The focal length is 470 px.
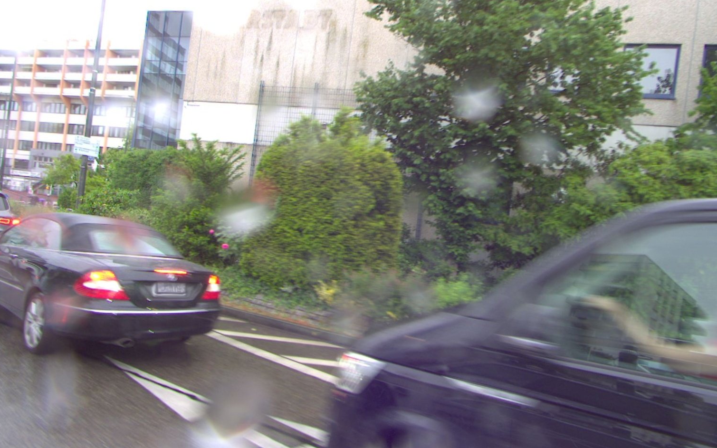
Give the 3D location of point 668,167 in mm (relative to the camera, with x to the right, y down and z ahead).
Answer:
(7132, -1242, 10803)

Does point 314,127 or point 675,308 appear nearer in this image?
point 675,308

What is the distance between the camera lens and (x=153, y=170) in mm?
19058

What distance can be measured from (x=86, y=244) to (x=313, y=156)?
172 inches

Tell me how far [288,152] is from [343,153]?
1.24m

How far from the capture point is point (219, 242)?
9567 mm

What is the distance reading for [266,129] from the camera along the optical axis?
19882mm

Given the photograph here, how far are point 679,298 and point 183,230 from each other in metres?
10.5

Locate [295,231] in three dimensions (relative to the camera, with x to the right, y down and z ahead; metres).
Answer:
(-1.15, 0.14, 8.54)

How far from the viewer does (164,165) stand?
18.3 metres

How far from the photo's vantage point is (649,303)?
168 cm

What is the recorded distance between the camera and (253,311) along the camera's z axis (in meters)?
8.35

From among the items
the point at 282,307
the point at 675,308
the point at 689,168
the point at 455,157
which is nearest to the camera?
the point at 675,308

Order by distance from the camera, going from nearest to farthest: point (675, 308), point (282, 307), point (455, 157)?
point (675, 308) < point (282, 307) < point (455, 157)

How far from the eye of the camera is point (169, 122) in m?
33.7

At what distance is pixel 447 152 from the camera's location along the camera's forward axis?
520 inches

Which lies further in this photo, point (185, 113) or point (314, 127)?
point (185, 113)

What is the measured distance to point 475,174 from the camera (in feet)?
48.2

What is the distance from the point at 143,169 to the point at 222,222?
491 inches

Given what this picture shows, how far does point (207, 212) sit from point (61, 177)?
91.4 ft

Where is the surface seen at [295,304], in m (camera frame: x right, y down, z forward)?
(-1.14, 1.39, 8.37)

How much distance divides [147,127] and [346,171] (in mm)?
31371

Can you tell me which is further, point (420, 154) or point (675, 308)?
point (420, 154)
